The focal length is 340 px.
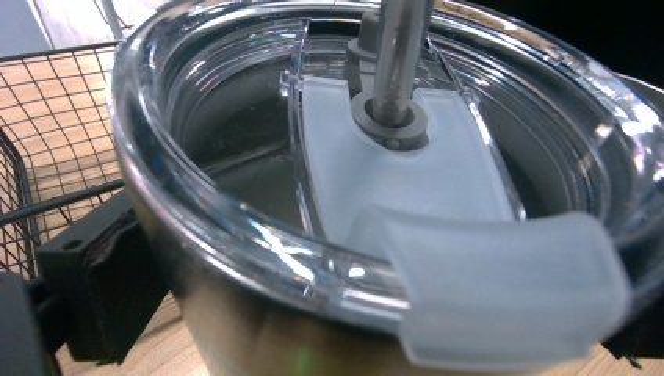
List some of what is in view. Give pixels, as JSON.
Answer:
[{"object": "metal straw", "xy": [400, 55]}, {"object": "clear lid", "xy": [235, 155]}]

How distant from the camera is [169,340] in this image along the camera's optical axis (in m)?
0.177

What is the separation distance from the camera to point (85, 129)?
0.284 metres

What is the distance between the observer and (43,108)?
296mm

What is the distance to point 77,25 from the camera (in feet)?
5.796

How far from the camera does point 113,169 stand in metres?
0.255

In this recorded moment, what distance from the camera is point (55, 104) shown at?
30.3 cm

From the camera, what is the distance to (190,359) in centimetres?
17.2

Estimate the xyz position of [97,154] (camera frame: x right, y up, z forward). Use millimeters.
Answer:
(-184, 27, 265)

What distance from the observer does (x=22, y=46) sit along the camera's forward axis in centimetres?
134.3

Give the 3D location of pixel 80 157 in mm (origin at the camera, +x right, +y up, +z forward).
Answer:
(-195, 24, 261)
